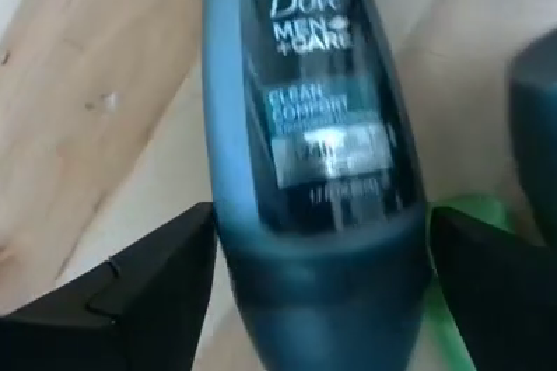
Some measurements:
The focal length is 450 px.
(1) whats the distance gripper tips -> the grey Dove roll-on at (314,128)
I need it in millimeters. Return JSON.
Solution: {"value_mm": 32}
